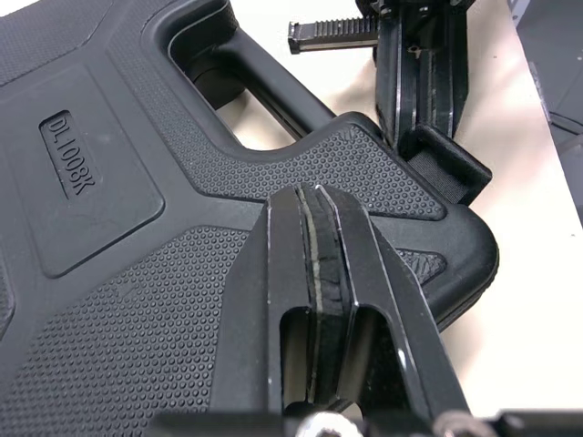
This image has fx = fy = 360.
The tool case located at (137, 247) has a depth from the camera of 4in.
The distance from the camera to point (96, 59) is 6in.
In camera coordinates, the recessed rectangular panel located at (86, 177) has a depth of 5in.
Along the camera's viewing axis, point (297, 194) is 4in out.
Judging by eye, point (546, 366) is 5in from the camera.
